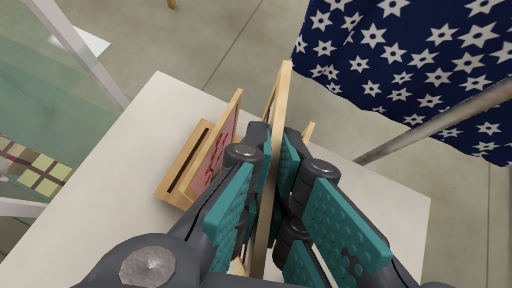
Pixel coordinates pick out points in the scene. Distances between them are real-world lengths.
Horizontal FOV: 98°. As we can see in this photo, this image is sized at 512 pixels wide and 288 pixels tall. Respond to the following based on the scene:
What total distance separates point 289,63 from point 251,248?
10.5 centimetres

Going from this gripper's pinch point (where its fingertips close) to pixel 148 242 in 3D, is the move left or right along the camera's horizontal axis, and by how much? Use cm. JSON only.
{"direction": "left", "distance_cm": 2.5}

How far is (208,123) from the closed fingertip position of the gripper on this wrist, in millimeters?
303

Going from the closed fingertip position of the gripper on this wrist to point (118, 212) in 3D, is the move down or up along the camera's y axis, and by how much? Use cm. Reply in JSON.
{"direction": "down", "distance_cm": 9.5}

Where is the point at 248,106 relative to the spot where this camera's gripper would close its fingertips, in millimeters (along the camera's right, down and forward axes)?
(-51, -242, 1210)

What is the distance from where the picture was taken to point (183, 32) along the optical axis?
1.471 meters

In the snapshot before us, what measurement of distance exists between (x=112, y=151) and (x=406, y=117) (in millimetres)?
580

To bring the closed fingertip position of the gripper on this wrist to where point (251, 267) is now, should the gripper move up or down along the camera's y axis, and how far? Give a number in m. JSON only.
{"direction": "down", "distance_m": 0.035}

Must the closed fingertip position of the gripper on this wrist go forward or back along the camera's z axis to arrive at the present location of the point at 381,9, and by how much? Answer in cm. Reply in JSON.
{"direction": "forward", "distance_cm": 19.6}

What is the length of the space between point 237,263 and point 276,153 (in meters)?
0.089

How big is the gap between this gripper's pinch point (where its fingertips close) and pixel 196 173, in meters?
0.114

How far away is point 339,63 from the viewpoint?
1.419 ft

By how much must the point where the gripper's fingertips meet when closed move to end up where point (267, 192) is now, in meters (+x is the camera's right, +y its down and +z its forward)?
(0.000, 0.006, -0.021)

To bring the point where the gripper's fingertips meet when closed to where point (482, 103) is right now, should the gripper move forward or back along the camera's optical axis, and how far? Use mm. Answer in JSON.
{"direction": "forward", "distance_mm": 150}

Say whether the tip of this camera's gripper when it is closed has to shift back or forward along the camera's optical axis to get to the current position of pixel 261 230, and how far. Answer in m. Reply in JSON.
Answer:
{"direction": "back", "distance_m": 0.028}

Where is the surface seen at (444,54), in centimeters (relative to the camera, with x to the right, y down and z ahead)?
(28.3, -13.4, 33.6)

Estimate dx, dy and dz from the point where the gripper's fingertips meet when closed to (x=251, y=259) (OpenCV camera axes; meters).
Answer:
(-0.008, 0.032, -0.032)

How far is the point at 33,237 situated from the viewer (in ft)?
1.111

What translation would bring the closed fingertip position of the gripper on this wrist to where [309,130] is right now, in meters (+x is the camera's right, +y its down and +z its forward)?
(0.053, -0.032, 0.117)

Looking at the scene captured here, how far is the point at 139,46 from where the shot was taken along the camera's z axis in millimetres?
1388
